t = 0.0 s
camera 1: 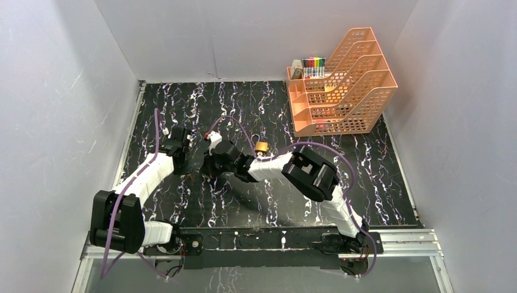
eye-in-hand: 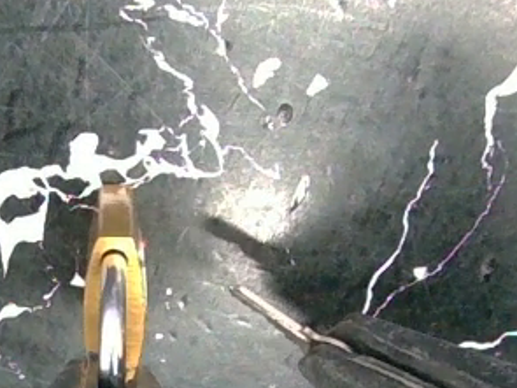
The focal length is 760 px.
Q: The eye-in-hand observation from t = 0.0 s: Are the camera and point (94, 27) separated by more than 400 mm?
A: nope
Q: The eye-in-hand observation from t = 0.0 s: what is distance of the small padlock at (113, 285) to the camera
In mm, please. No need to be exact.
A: Along the camera's viewing axis, the small padlock at (113, 285) is 144 mm out.
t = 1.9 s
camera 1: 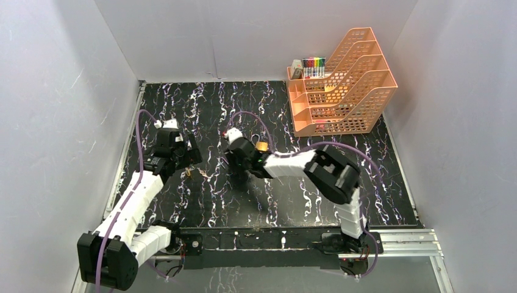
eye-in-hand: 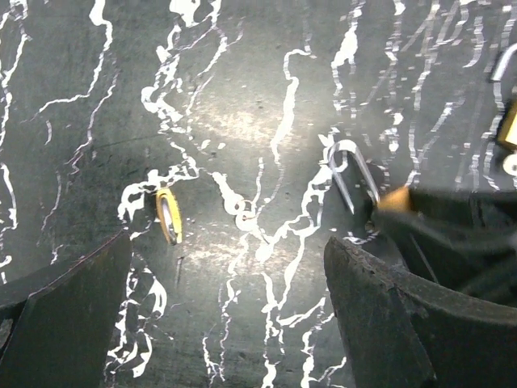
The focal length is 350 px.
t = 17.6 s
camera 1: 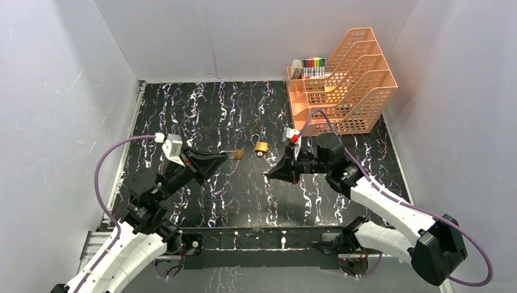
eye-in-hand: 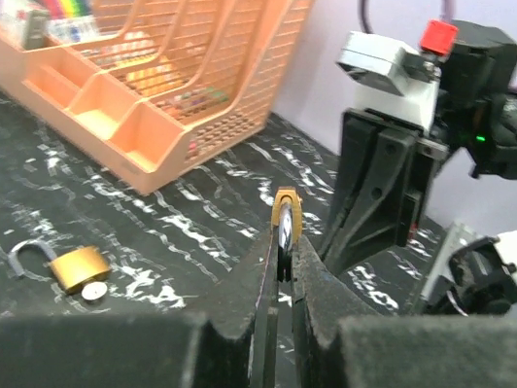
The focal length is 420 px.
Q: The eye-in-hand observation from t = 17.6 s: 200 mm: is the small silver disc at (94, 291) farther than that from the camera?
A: yep
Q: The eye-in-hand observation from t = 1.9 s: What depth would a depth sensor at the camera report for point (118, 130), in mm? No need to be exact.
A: The depth at point (118, 130) is 233 mm.
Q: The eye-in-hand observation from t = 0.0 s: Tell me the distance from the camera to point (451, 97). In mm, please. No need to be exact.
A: The photo places point (451, 97) at a depth of 180 mm.
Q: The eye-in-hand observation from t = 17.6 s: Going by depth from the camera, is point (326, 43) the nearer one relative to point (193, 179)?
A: nope
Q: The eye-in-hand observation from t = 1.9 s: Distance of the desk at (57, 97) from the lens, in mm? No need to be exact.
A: The distance from the camera to the desk at (57, 97) is 220 mm.
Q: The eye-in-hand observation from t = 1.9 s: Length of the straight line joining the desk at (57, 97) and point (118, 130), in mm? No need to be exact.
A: The desk at (57, 97) and point (118, 130) sit about 44 mm from each other.
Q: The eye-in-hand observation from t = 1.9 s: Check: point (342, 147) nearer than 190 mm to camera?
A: nope
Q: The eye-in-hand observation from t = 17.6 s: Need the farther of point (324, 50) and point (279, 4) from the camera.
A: Of point (324, 50) and point (279, 4), the more distant from the viewpoint is point (324, 50).
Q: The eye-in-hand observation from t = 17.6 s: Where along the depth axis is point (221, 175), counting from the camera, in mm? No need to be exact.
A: The photo places point (221, 175) at a depth of 677 mm.
